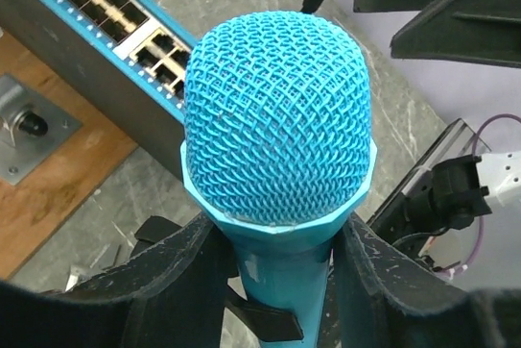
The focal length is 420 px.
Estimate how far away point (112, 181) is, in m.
0.480
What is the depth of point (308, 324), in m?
0.162
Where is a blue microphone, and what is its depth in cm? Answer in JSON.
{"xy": [278, 150], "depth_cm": 8.6}
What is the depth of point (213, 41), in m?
0.090
